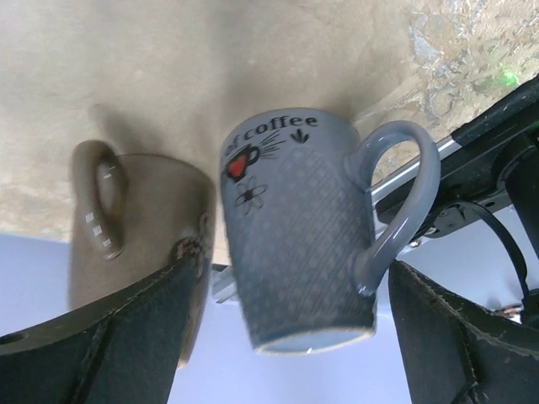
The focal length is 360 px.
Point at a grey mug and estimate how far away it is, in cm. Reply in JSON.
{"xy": [298, 244], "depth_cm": 12.5}
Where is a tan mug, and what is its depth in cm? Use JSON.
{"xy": [138, 228], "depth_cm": 14.6}
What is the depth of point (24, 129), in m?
0.140
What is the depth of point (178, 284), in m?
0.124
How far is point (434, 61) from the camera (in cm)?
13.7
